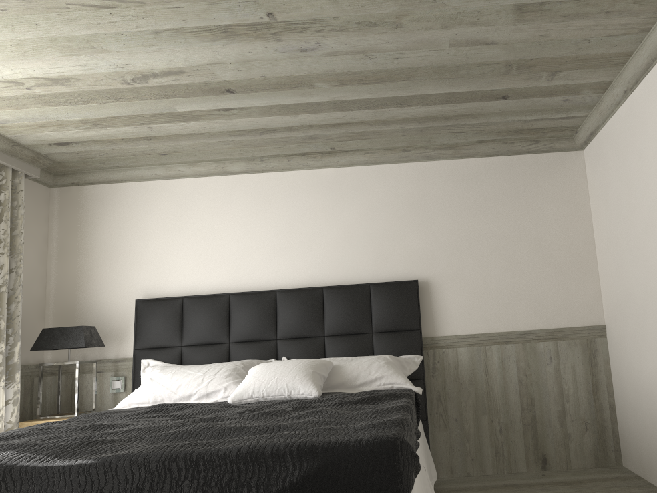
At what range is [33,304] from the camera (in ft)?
17.5

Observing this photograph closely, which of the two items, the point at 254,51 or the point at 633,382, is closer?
the point at 254,51

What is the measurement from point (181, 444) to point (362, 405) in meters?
1.21

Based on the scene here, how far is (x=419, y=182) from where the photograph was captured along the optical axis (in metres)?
5.13

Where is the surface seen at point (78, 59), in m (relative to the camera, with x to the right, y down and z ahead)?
(-1.38, -1.05, 3.49)

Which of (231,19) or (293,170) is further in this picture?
(293,170)

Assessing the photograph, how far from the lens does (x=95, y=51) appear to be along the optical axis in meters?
3.40

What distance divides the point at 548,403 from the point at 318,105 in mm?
3010

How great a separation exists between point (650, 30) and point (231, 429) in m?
3.09

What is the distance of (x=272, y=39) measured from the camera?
10.7 ft

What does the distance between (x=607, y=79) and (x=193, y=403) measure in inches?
140

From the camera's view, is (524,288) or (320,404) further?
(524,288)

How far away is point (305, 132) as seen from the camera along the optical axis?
4.67m

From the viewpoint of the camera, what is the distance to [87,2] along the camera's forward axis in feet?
9.66

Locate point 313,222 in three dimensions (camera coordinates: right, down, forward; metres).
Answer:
(-0.13, -0.22, 5.22)

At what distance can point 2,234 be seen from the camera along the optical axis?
481 centimetres

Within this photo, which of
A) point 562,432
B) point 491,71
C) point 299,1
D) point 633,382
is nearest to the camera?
point 299,1

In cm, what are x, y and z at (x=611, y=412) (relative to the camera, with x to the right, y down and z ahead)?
(232, 138, 456)

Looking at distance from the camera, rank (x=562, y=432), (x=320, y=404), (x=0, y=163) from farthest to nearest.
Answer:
(x=0, y=163), (x=562, y=432), (x=320, y=404)

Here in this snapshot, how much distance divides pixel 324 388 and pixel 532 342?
1818 millimetres

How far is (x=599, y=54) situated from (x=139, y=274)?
4.11m

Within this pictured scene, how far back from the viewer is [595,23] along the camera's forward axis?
3074mm

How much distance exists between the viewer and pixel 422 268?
16.4ft
